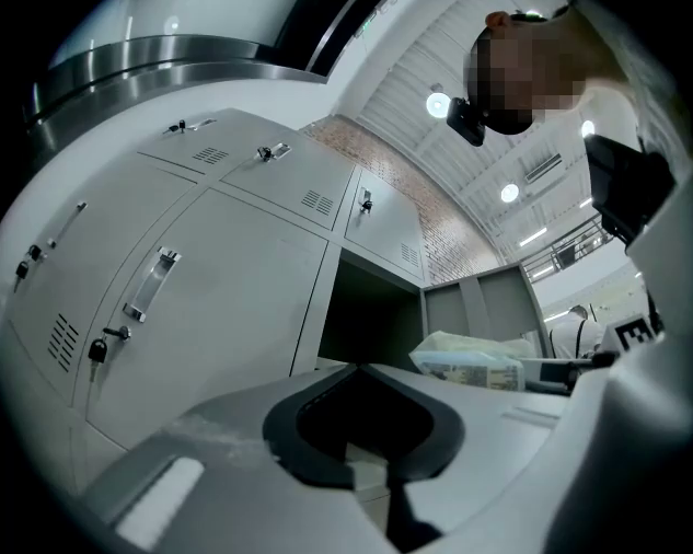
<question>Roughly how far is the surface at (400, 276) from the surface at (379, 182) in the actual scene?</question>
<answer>about 42.1 cm</answer>
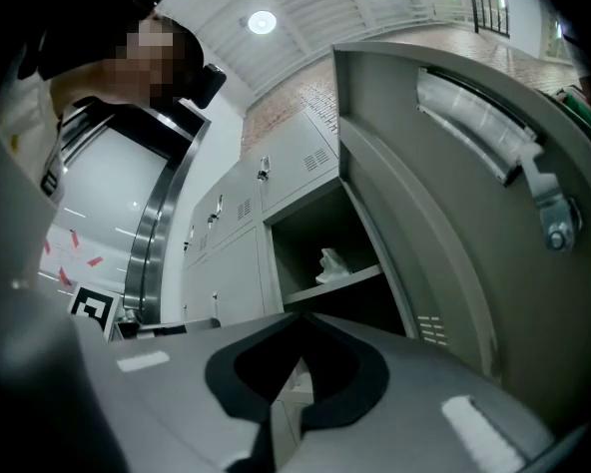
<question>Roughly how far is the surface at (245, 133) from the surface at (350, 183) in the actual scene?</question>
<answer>about 251.0 cm</answer>
